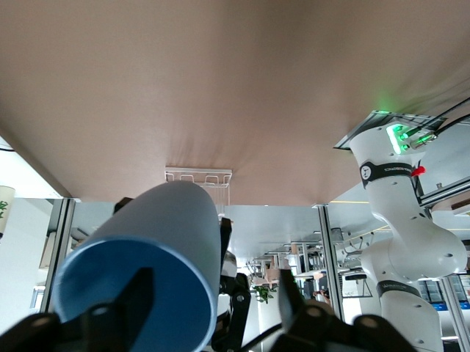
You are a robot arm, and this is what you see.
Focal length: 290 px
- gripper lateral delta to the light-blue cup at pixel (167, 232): Left: 2.4 centimetres.
